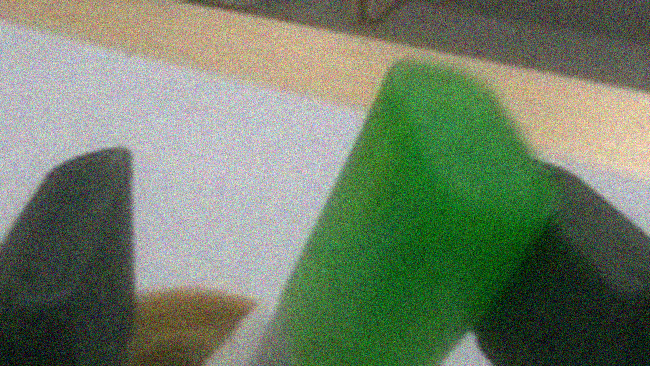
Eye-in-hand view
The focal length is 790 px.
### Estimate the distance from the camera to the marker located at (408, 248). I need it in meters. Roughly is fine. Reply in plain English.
The marker located at (408, 248) appears at a camera distance of 0.08m.

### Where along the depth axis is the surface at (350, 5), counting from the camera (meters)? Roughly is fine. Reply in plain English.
The camera sees the surface at (350, 5) at a depth of 1.78m.

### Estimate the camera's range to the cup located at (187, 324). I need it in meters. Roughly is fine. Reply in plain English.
Along the camera's viewing axis, the cup located at (187, 324) is 0.18m out.

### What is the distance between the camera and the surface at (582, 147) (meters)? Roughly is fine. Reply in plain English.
The surface at (582, 147) appears at a camera distance of 0.37m.

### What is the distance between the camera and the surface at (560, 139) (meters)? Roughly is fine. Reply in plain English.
The surface at (560, 139) appears at a camera distance of 0.37m.

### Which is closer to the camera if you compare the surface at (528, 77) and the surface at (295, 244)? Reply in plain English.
Of the surface at (528, 77) and the surface at (295, 244), the camera is closer to the surface at (295, 244).

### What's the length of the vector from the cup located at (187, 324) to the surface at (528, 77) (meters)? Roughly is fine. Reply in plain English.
The distance from the cup located at (187, 324) to the surface at (528, 77) is 0.29m.

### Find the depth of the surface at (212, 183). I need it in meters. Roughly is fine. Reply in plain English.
The camera sees the surface at (212, 183) at a depth of 0.33m.

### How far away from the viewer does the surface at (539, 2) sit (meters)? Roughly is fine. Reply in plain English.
From the viewpoint of this photo, the surface at (539, 2) is 1.87m away.

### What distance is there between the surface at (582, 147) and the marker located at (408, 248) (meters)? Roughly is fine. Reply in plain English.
The estimated distance from the marker located at (408, 248) to the surface at (582, 147) is 0.31m.

